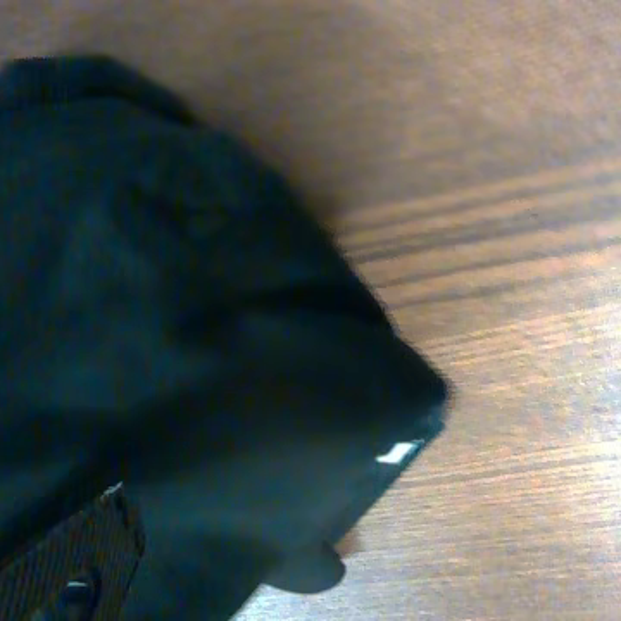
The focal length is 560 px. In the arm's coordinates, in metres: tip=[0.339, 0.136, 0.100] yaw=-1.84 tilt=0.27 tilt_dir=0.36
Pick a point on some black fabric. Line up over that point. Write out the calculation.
Black fabric: pixel (130, 333)
Spot straight below the gripper: (447, 344)
Error right in the picture ≈ -0.080 m
Error up in the picture ≈ 0.016 m
Picture right, in the arm's axes = (cos(yaw), sin(yaw)) = (cos(-1.84), sin(-1.84)) = (-0.266, -0.964)
Picture up, in the arm's axes = (-sin(yaw), cos(yaw)) = (0.964, -0.266)
Move = error right × picture right + error up × picture up = -0.080 × (-0.266, -0.964) + 0.016 × (0.964, -0.266) = (0.037, 0.073) m
Goal = tip + move = (0.339, 0.136) + (0.037, 0.073) = (0.376, 0.209) m
Distance to move = √(0.037² + 0.073²) = 0.082 m
Lined up to begin with (within 0.02 m)? 0.082 ≥ 0.02, so no
